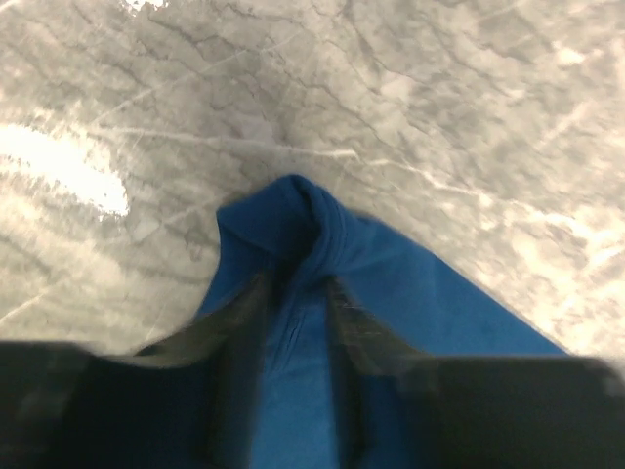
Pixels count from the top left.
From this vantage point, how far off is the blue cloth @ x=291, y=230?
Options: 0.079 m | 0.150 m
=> 0.150 m
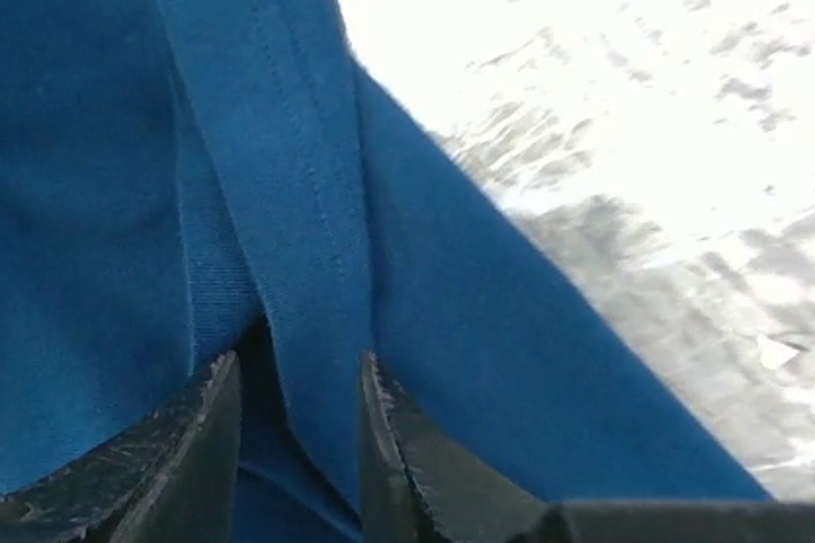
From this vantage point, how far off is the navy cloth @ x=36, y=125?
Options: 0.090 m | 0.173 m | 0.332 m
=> 0.173 m
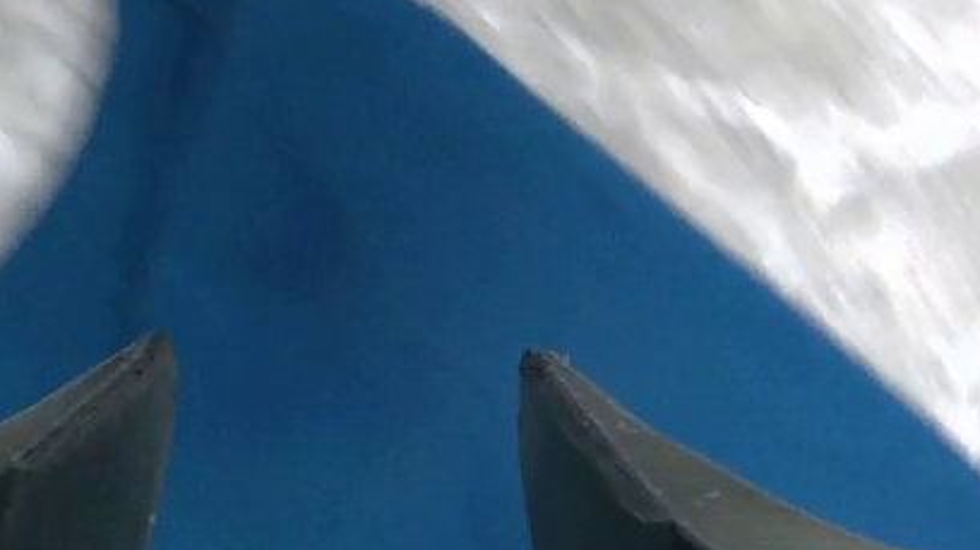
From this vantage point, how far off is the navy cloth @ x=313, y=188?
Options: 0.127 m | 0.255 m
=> 0.255 m
